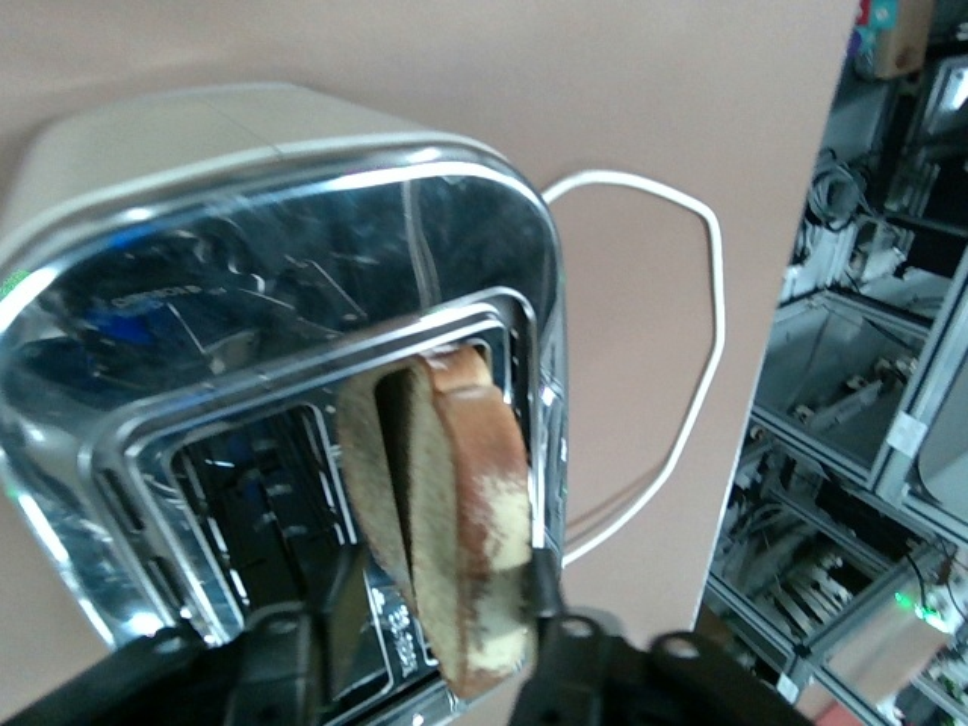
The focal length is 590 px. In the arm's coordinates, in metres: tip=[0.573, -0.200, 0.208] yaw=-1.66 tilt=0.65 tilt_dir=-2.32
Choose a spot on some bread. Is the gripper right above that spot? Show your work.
Bread: at (456, 457)
Where the gripper would land: (449, 578)
Offset right in the picture ≈ 0.003 m
Offset up in the picture ≈ 0.041 m
Picture right, in the arm's axes = (cos(yaw), sin(yaw)) = (cos(-1.66), sin(-1.66)) = (-0.089, -0.996)
Picture up, in the arm's axes = (-sin(yaw), cos(yaw)) = (0.996, -0.089)
Move = offset right · picture right + offset up · picture up = 0.003 · (-0.089, -0.996) + 0.041 · (0.996, -0.089) = (0.041, -0.007) m
Goal = tip + move = (0.573, -0.200) + (0.041, -0.007) = (0.614, -0.207) m
Length of the move = √(0.041² + (-0.007)²) = 0.042 m
Lined up (within 0.02 m)? 0.042 ≥ 0.02, so no
